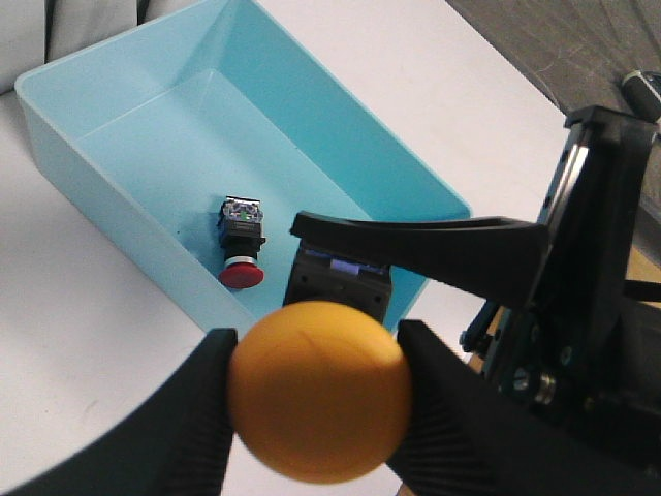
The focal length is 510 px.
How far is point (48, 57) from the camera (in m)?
0.466
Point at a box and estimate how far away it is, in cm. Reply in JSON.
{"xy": [200, 105], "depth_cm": 52.7}
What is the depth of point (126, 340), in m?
0.402
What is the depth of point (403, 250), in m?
0.151
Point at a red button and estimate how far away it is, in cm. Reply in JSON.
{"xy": [240, 276], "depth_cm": 43.2}
